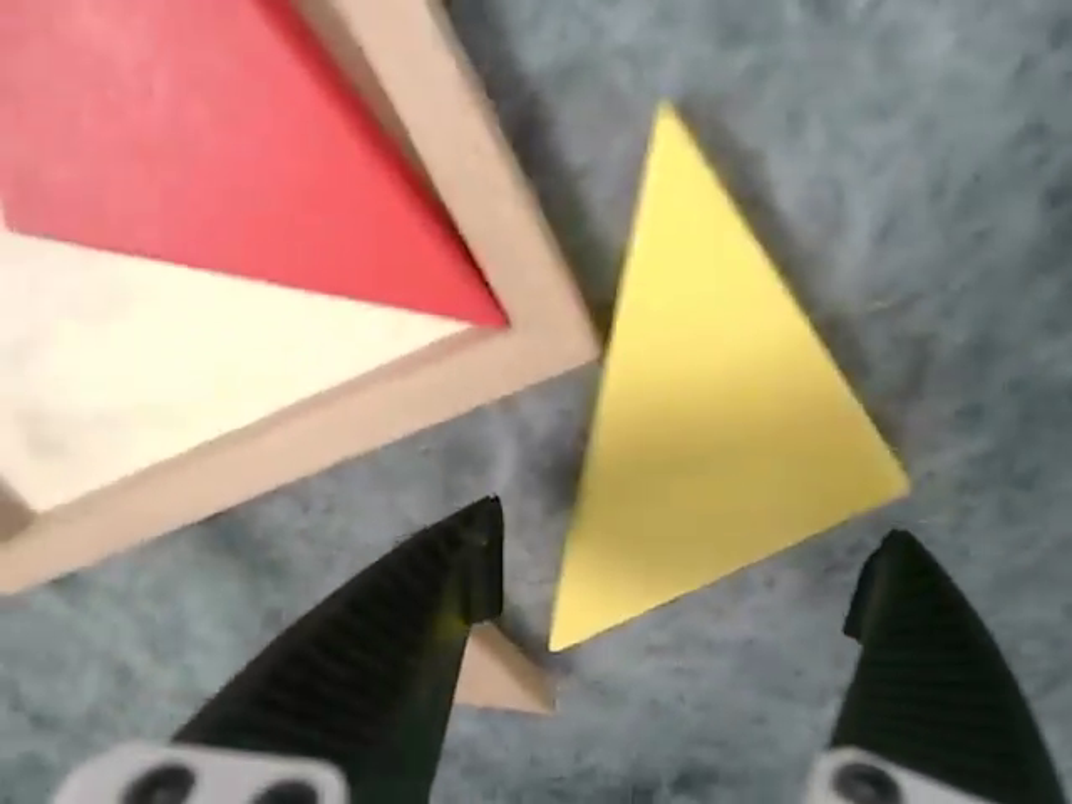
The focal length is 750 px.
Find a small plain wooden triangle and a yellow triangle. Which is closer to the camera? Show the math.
Small plain wooden triangle: pixel (499, 677), depth ≈ 14.4 cm
Yellow triangle: pixel (734, 444), depth ≈ 11.4 cm
Compare the depths: 11.4 < 14.4
Closer: yellow triangle
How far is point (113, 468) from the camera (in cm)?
13.0
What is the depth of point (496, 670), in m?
0.14
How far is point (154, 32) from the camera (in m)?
0.09
